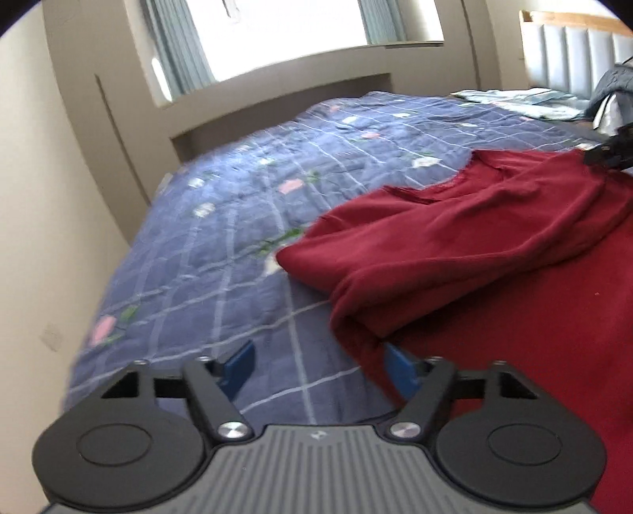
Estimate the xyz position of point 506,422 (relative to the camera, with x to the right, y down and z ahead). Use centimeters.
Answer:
(4.6, 3.7, 5.5)

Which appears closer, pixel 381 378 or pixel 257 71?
pixel 381 378

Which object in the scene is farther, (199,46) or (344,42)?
(344,42)

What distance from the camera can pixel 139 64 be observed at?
1.08m

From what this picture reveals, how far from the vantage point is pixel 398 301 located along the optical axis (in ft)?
0.62

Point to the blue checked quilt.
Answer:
(245, 237)

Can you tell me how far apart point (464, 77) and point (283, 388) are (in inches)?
89.73

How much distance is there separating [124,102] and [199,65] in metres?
0.62

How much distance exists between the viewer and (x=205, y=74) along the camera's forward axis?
5.084 feet

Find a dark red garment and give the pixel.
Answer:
[495,253]

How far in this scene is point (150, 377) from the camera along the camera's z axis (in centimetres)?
8.0

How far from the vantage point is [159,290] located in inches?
13.30

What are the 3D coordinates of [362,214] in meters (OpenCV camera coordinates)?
(0.044, -0.060, 0.298)

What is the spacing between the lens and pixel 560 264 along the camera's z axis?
0.617 ft

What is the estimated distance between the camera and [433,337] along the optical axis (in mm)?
183

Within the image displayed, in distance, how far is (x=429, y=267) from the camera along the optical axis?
0.18m

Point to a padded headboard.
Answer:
(574, 51)

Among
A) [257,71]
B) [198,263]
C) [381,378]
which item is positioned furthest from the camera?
[257,71]

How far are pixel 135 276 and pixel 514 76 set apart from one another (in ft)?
8.24
